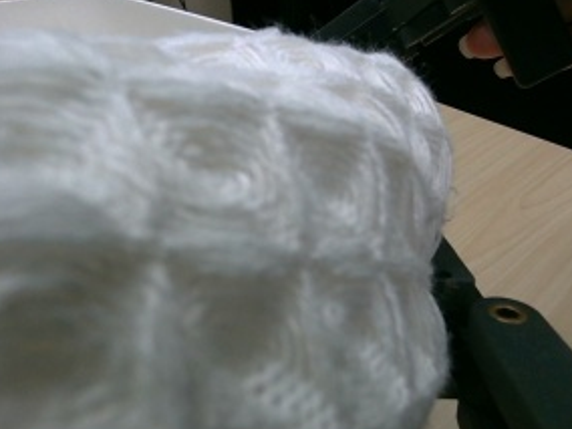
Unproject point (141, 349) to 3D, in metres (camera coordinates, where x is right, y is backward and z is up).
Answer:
(-0.016, -0.049, -0.015)

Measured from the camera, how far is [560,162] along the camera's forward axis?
0.39m

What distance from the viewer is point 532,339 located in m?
0.07

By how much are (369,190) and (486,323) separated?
0.04 meters

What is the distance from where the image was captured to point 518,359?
0.07 metres

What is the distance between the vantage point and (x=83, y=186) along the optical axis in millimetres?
49

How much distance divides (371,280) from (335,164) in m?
0.02

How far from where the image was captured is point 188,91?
57 mm

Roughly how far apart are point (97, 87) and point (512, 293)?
27.8cm

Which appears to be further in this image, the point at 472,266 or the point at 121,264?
the point at 472,266

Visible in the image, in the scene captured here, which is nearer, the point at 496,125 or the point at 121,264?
the point at 121,264

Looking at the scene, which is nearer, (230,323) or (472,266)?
(230,323)

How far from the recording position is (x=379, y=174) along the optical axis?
0.07 metres

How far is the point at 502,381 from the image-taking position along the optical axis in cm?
6.4

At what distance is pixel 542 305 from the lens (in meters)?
0.26

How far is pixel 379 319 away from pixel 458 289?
0.102ft

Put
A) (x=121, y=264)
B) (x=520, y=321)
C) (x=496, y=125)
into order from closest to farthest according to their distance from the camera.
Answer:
1. (x=121, y=264)
2. (x=520, y=321)
3. (x=496, y=125)

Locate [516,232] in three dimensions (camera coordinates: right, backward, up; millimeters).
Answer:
(172, -312, -13)

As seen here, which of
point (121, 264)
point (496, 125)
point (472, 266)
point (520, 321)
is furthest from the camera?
point (496, 125)

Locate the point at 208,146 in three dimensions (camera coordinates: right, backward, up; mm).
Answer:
(-10, -56, 9)

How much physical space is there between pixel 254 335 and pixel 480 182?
35.9 centimetres

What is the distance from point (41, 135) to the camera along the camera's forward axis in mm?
50

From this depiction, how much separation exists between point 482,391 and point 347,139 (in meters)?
0.05
